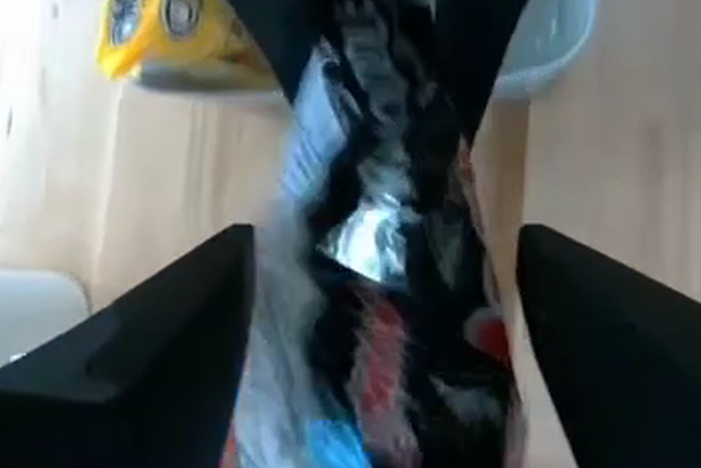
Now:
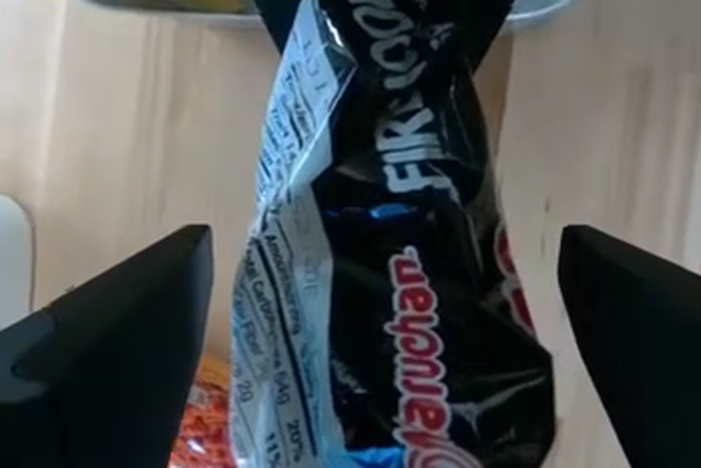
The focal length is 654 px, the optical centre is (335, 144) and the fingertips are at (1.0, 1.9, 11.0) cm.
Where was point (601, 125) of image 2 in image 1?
[621, 177]
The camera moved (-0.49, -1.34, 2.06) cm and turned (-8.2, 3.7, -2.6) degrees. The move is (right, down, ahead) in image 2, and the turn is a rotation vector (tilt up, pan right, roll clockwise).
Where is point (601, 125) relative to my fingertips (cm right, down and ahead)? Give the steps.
In image 1: (621, 177)
Lens distortion: small
Without the rotation = (621, 177) rotated by (8.2, -3.7, 2.6) degrees = (573, 95)
Shift in y = 95 − 125 = -30 px
Pixels from centre = 95 − 144 = -49 px
Depth = (focal length × move down − pixels from centre × move ahead) ÷ shift = (654 × (-1.34) − (-49) × 2.06) ÷ (-30) = (-876.36 − (-100.94)) ÷ (-30) = -775.42 ÷ (-30) = 25.8 cm
Right of the camera = (x − centre x) × depth ÷ focal length = (601 − 335) × 25.8 ÷ 654 = 10.5 cm
Down from the camera = (y − centre y) × depth ÷ focal length = (125 − 144) × 25.8 ÷ 654 = -0.7 cm
From the fingertips = (right, down, depth) − fingertips = (10.5, -0.7, 25.8) − (1.0, 1.9, 11.0) = (9.5, -2.6, 14.8) cm
Would the fingertips close on that exact spot? no
